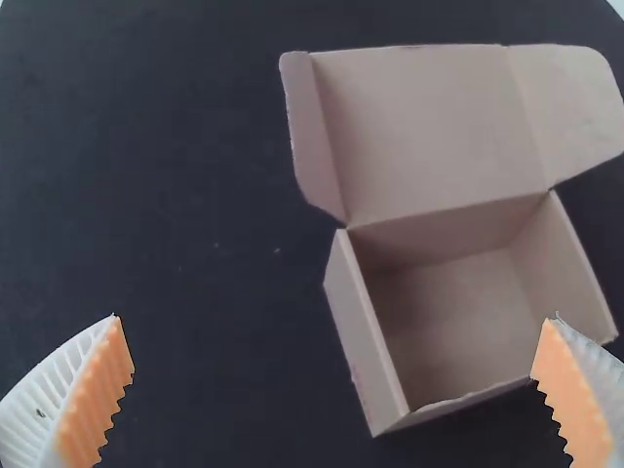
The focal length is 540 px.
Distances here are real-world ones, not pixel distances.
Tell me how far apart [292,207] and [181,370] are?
0.540ft

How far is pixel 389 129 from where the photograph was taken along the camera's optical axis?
35.5 centimetres

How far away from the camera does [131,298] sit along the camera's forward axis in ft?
1.28

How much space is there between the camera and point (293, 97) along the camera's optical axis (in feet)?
0.92

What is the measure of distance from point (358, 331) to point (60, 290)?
0.24 m

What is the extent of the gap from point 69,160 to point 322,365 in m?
0.30

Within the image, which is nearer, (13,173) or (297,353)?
(297,353)

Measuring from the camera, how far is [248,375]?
37.5 centimetres

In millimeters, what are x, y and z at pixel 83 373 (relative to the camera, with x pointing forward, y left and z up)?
(101, 54, -28)

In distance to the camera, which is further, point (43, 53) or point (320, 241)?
point (43, 53)

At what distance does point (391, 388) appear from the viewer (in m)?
0.30

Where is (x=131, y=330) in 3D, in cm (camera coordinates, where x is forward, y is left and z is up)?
(37.7, 15.5, -6.5)

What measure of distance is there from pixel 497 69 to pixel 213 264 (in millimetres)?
270

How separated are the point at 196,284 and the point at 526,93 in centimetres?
29.5

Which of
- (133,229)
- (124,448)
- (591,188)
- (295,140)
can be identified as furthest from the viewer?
(591,188)

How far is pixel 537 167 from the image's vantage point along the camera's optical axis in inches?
14.67

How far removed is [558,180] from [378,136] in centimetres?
13.8

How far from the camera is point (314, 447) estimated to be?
35.5 centimetres

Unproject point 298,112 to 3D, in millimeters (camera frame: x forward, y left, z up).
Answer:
(282, 20, 70)

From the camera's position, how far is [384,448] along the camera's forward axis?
361mm

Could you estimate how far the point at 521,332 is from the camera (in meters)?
0.42

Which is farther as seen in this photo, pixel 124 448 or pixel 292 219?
pixel 292 219

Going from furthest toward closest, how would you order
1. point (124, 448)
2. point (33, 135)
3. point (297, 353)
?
point (33, 135) > point (297, 353) > point (124, 448)
